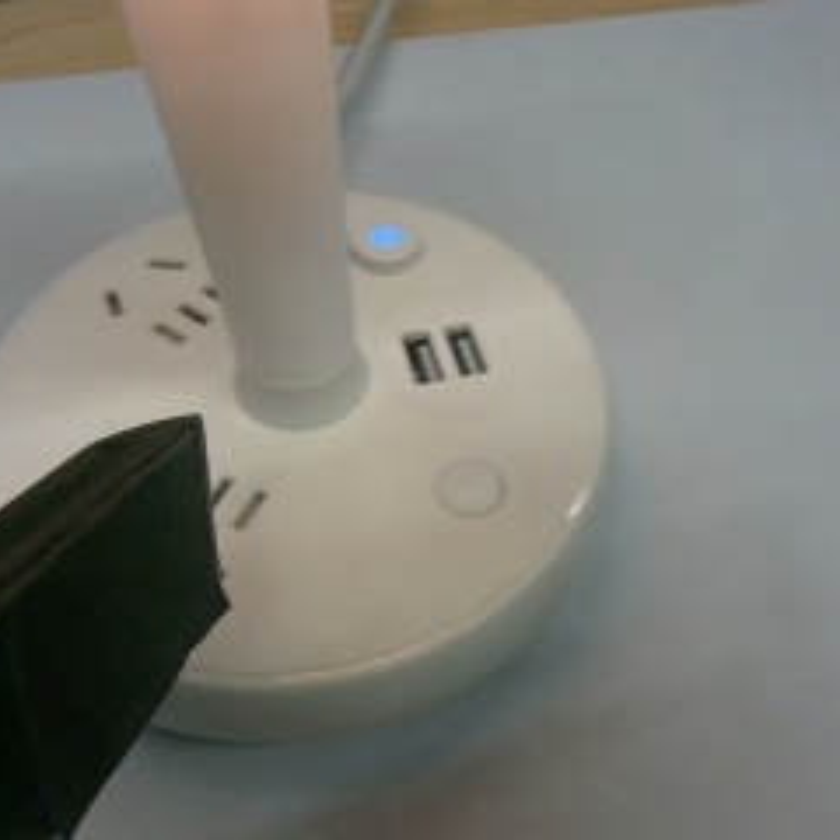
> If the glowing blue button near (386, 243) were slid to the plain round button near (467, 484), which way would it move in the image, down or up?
down
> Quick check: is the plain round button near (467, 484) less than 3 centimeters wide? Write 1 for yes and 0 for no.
1
